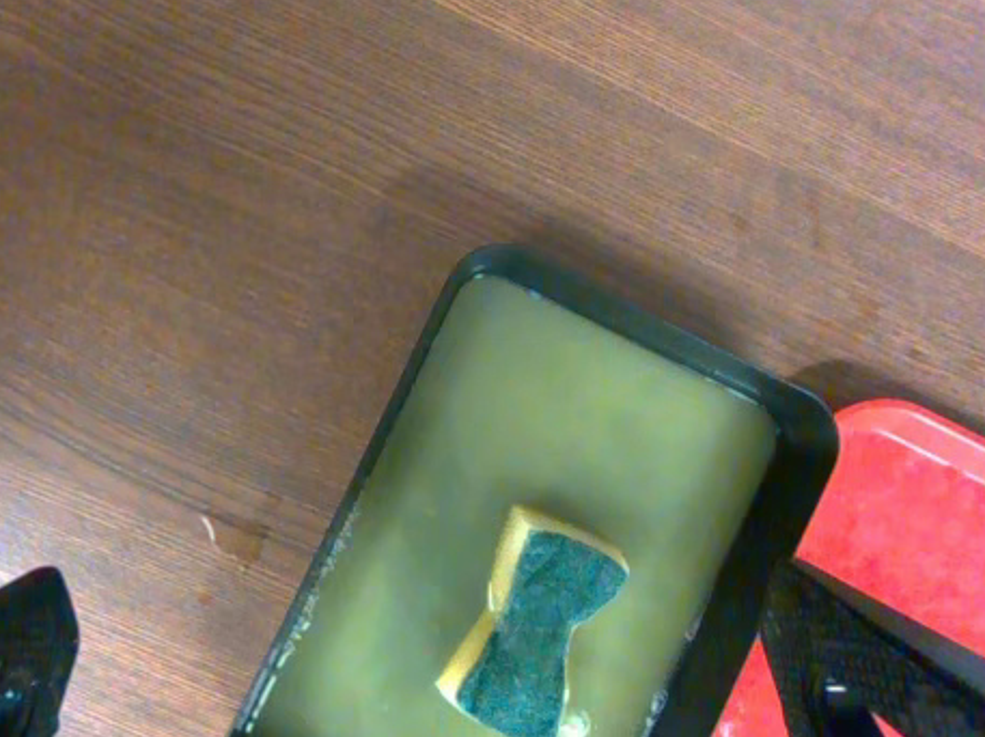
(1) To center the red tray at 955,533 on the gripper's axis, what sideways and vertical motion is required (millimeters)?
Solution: 265 millimeters to the right; 159 millimeters down
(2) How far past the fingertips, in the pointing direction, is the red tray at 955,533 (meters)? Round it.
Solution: 0.20 meters
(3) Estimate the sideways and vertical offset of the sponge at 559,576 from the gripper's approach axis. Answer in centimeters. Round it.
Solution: 6 centimeters to the right; 15 centimeters down
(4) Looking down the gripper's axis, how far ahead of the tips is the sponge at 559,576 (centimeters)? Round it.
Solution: 16 centimeters
